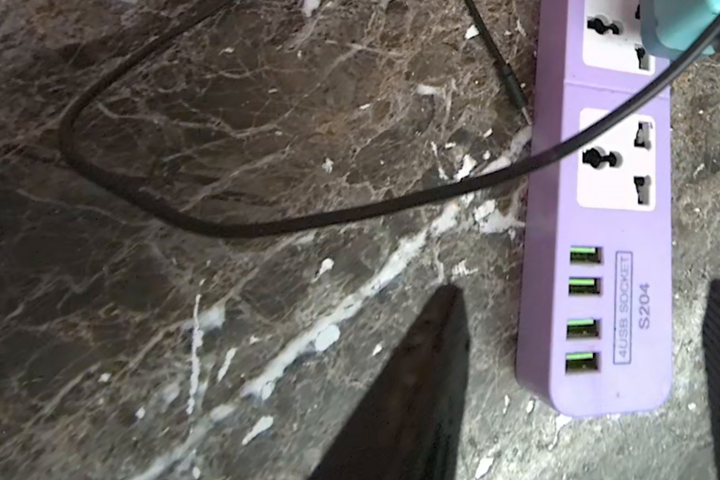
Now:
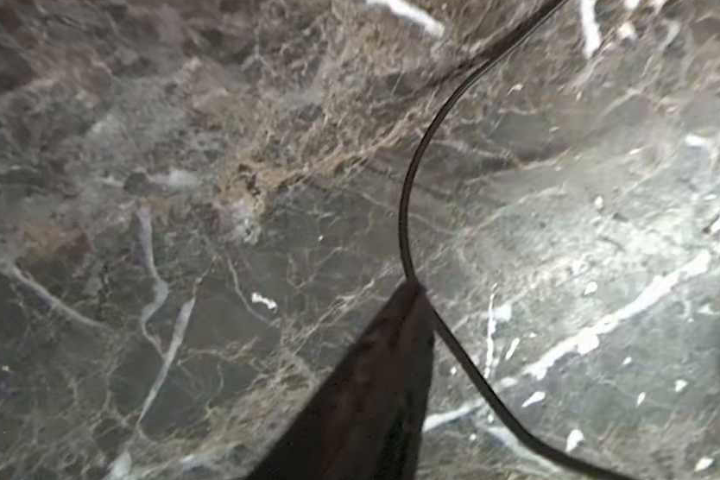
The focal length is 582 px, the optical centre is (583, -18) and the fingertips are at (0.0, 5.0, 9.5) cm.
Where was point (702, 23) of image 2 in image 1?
out of view
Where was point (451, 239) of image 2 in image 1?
[141, 232]
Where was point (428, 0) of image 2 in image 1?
out of view
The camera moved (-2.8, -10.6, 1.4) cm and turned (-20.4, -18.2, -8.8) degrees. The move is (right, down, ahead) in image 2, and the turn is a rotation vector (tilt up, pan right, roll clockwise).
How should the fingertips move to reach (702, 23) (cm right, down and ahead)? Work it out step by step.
In image 1: out of view, so can't triangulate
Depth ~ 22.0 cm
Right of the camera = (x - centre x) * depth / focal length = (702 - 583) * 22.0 / 582 = 4.5 cm
Down from the camera = (y - centre y) * depth / focal length = (23 - (-18)) * 22.0 / 582 = 1.5 cm
From the fingertips = (right, down, depth) - fingertips = (4.5, 1.5, 22.0) - (0.0, 5.0, 9.5) = (4.5, -3.5, 12.5) cm
Is that point where the fingertips would close? no
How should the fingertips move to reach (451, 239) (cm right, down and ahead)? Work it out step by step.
In image 1: (141, 232)
Lens distortion: small
With the camera's turn undone = (141, 232) rotated by (20.4, 18.2, 8.8) degrees = (388, -52)
Parallax in y = -52 - 239 = -291 px
Pixels from centre = -52 - (-18) = -34 px
Depth = (focal length * move down - pixels from centre * move ahead) / parallax = (582 * (-10.6) - (-34) * 1.4) / (-291) = (-6169.2 - (-47.6)) / (-291) = -6121.6 / (-291) = 21.0 cm
Right of the camera ~ -4.8 cm
Down from the camera ~ 8.7 cm
From the fingertips = (right, down, depth) - fingertips = (-4.8, 8.7, 21.0) - (0.0, 5.0, 9.5) = (-4.8, 3.7, 11.5) cm
Is that point where the fingertips would close? no
